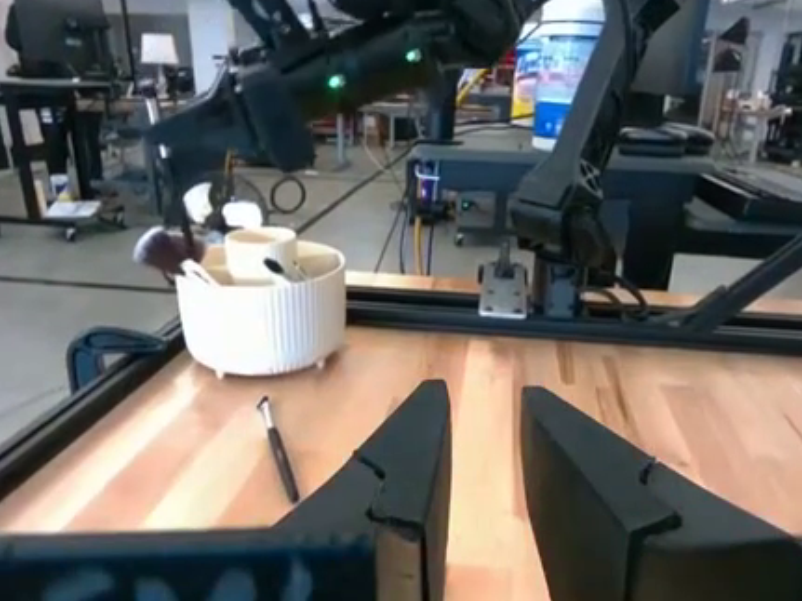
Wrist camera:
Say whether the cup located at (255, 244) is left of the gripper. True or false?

True.

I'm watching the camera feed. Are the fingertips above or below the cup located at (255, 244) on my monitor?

Below.

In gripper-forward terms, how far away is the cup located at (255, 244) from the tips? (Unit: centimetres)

Approximately 39.5 centimetres.

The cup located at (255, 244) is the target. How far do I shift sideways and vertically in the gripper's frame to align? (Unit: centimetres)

Left: 16.4 centimetres; down: 6.9 centimetres.

